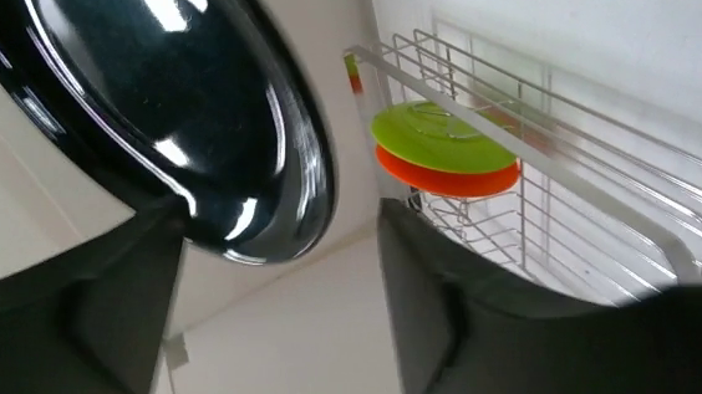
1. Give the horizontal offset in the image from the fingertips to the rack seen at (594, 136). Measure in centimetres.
26.1 cm right
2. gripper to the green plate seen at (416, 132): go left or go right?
Right
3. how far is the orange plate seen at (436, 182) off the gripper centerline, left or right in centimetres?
13.6 cm right
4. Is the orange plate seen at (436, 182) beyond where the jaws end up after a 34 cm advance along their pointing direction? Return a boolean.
False
